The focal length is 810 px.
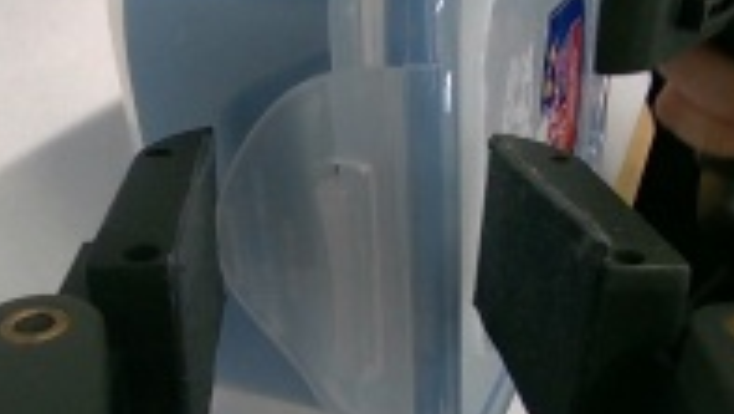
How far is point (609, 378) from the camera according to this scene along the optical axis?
83mm

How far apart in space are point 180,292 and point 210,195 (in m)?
0.034

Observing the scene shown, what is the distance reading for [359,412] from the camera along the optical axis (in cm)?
13.1

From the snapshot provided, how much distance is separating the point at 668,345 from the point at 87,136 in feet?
0.347

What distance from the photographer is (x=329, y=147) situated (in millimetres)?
114

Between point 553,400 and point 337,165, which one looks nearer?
point 553,400

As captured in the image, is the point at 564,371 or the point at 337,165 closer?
the point at 564,371

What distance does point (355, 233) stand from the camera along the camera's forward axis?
11.7 centimetres

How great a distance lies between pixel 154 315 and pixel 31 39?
0.285 feet

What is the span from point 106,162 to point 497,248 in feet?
0.252

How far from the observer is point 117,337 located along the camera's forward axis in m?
0.080

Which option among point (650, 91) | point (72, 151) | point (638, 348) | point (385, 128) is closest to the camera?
point (638, 348)

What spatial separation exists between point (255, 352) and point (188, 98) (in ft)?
0.155

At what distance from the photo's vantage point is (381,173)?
0.359 feet

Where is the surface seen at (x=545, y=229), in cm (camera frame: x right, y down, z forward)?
(2.0, 0.3, 9.2)

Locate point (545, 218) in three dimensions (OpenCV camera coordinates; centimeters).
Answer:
(2.0, 0.1, 9.2)

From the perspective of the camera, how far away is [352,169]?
0.112 meters

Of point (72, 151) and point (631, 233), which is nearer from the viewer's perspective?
point (631, 233)

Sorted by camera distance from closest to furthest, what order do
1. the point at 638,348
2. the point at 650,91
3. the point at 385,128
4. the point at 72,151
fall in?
the point at 638,348 < the point at 385,128 < the point at 72,151 < the point at 650,91

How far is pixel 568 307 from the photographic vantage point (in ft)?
0.281

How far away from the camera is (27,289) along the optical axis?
12.2 centimetres

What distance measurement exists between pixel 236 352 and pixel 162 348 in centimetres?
6.8

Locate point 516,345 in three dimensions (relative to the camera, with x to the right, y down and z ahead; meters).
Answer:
(0.018, 0.017, 0.101)
